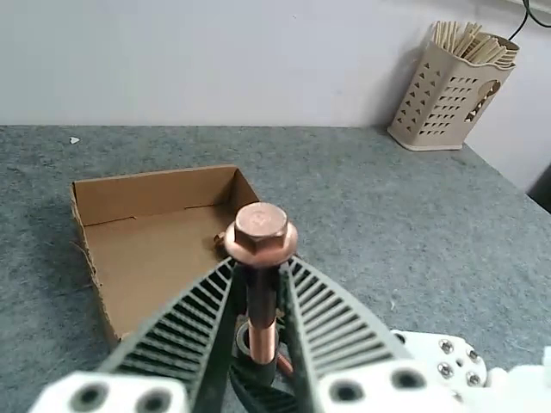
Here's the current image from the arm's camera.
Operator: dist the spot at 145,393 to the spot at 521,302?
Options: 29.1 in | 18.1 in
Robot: 18.1 in
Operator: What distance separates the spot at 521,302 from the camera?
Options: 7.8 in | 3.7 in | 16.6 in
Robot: 16.6 in
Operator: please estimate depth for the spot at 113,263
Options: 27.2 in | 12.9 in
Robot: 12.9 in
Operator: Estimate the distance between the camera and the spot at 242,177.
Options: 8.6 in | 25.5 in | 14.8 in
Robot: 14.8 in
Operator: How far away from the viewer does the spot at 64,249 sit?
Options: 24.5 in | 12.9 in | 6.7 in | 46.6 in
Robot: 12.9 in
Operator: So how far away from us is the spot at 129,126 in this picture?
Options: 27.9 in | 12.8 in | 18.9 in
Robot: 18.9 in
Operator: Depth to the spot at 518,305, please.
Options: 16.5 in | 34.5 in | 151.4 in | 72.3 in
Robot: 16.5 in
